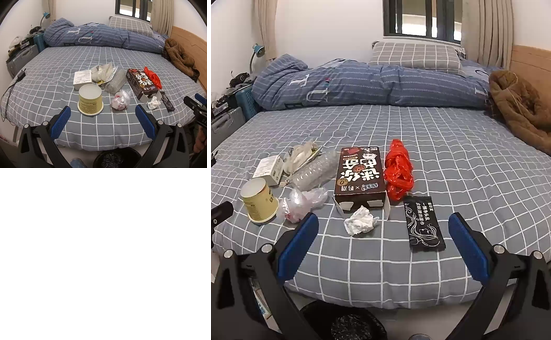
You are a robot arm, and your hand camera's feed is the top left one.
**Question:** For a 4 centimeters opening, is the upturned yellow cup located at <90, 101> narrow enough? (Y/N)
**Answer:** N

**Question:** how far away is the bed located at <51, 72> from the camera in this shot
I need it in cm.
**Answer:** Approximately 39.4 centimeters.

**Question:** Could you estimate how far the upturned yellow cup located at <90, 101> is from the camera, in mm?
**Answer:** Its depth is about 202 millimeters.

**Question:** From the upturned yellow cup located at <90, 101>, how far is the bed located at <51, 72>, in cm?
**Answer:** Roughly 34.8 centimeters in a straight line.

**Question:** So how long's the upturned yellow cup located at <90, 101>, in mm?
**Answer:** Maybe 97 millimeters.

